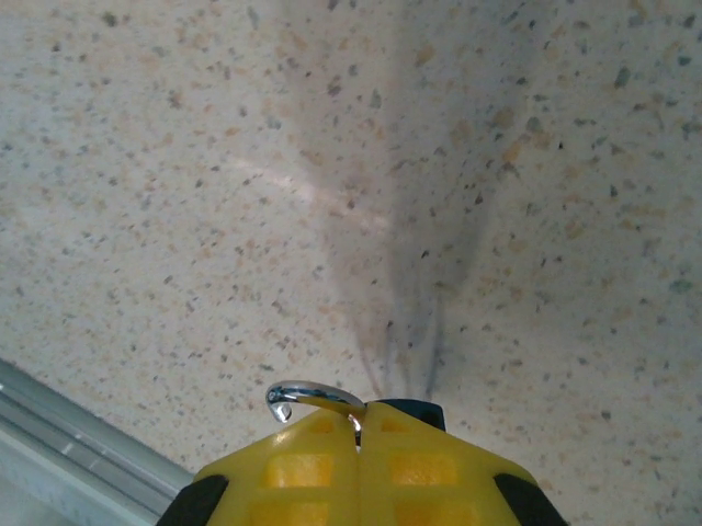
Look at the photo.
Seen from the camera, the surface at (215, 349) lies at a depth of 15 centimetres.
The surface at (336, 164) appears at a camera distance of 10 centimetres.
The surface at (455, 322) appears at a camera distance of 11 centimetres.
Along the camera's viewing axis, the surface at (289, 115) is 10 centimetres out.
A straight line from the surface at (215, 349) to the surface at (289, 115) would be 9 centimetres long.
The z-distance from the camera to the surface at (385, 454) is 7 centimetres.
